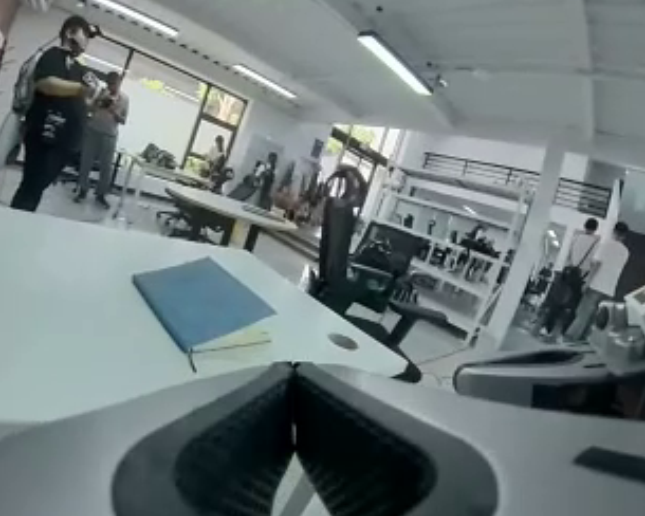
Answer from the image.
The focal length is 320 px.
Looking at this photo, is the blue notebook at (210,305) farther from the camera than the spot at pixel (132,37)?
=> no
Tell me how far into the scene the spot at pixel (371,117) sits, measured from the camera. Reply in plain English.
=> The camera is 15 feet from the spot at pixel (371,117).
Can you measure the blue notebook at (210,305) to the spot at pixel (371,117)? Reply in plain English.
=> About 15 feet.
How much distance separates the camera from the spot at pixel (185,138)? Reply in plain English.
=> Around 14 feet.
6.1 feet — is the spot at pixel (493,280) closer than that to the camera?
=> no
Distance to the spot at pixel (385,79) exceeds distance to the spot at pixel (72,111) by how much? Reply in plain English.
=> Estimated 8 feet.
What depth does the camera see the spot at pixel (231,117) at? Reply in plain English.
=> Roughly 15 feet from the viewpoint.
